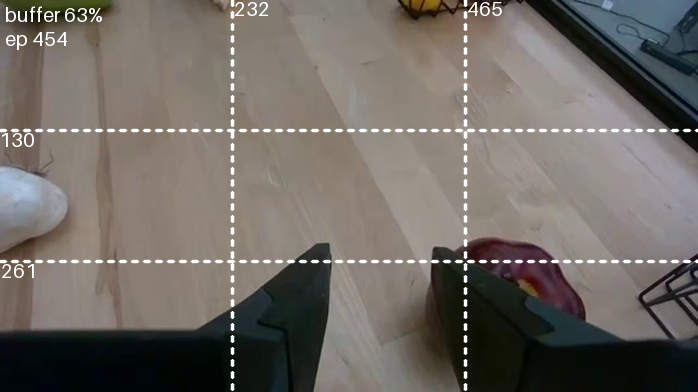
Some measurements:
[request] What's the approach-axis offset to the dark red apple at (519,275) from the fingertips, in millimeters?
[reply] Still 44 mm.
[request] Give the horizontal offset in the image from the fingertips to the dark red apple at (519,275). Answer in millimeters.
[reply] Approximately 67 mm right.
